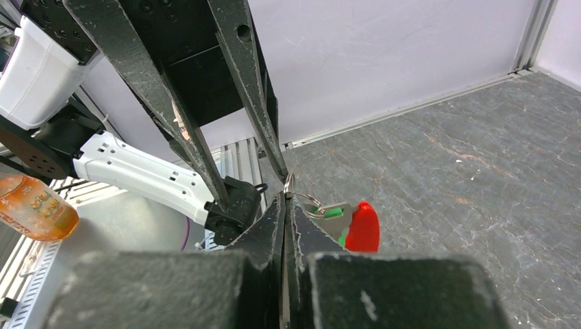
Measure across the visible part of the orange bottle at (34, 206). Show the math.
Actual size ≈ 10.2 cm
Edge pixels: (20, 231), (47, 187)
Apparent size = √((47 − 20)² + (231 − 187)²) = 52 px
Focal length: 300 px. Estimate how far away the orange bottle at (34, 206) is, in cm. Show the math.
Distance = focal length × actual size / apparent size = 300 × 10.2 / 52 = 58.8 cm
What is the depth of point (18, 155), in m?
0.380
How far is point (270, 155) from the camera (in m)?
0.156
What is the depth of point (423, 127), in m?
0.650
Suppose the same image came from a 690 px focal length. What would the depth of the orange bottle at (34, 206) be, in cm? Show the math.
Distance = focal length × actual size / apparent size = 690 × 10.2 / 52 = 135.3 cm
